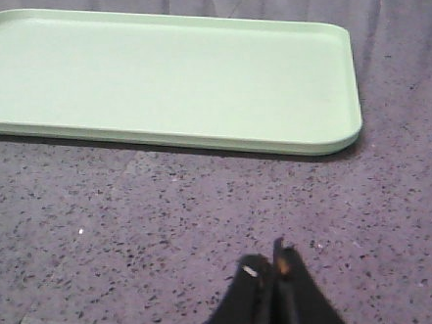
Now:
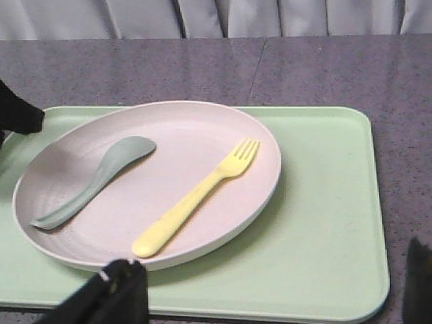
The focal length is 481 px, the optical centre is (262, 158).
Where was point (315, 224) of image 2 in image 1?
[288, 96]
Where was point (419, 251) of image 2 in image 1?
on the gripper
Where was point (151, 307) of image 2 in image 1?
[106, 132]
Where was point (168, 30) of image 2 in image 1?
out of view
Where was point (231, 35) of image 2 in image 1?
out of view
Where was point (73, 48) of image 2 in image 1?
out of view
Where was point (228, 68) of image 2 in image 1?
[208, 3]
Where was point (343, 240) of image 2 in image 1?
[316, 106]
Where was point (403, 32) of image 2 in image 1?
out of view
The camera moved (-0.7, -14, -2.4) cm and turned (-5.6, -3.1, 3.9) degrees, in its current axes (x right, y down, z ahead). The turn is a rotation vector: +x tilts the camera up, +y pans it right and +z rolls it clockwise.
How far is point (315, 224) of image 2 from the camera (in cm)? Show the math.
Match in image 1: (288, 96)
Lens distortion: small
Corrected for the turn = (288, 96) rotated by (5.6, 3.1, -3.9) degrees = (309, 45)
Disparity in y = 45 - 224 = -179 px
Pixels from centre = 45 - 158 = -113 px
Depth = (focal length · move down - pixels from centre · move ahead) / disparity = (481 · (-14) - (-113) · (-2.4)) / (-179) = (-6734 - 271.2) / (-179) = -7005.2 / (-179) = 39.1 cm
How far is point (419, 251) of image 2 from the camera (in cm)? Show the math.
Match in image 1: it moves with the camera, so can't triangulate
Depth by eye ≈ 11.2 cm
